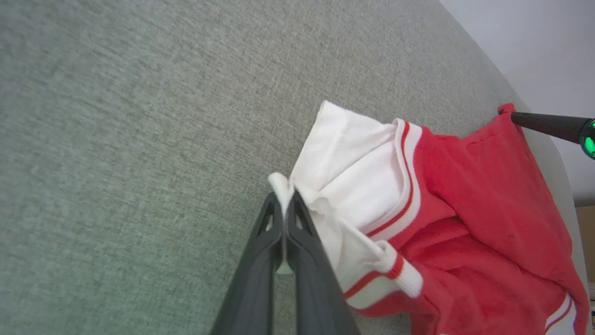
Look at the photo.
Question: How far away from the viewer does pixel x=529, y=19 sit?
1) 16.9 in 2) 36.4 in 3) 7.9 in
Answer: 1

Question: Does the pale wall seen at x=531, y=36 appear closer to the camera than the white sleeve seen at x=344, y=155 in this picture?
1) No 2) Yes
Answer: 1

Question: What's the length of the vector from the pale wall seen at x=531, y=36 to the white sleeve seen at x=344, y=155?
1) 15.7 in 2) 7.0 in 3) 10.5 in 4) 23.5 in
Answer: 4

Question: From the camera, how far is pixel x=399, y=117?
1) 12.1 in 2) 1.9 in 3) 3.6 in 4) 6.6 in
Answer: 4

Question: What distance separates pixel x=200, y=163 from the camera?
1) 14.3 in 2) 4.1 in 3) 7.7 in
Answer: 2

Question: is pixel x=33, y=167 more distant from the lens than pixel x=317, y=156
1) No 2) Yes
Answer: 1

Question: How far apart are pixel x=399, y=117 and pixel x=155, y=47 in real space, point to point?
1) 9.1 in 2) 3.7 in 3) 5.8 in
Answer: 3

